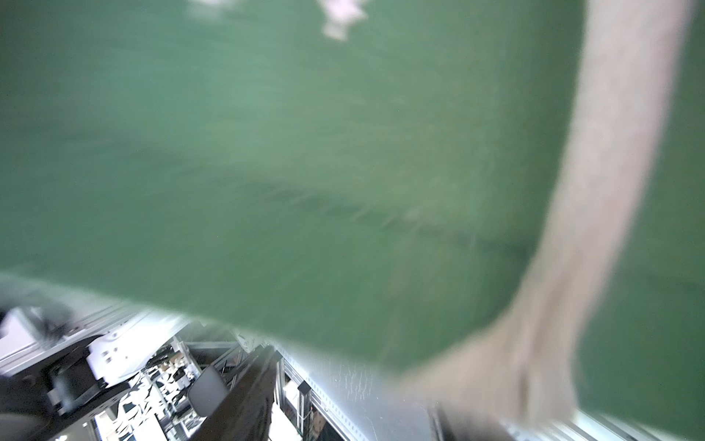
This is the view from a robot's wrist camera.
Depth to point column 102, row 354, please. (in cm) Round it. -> 34cm.
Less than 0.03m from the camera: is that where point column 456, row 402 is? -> No.
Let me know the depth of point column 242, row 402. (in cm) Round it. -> 7cm.
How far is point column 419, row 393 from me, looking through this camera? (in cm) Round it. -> 10cm.
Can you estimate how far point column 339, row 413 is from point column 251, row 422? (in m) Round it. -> 0.69m.
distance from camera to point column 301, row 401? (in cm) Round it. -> 78cm.
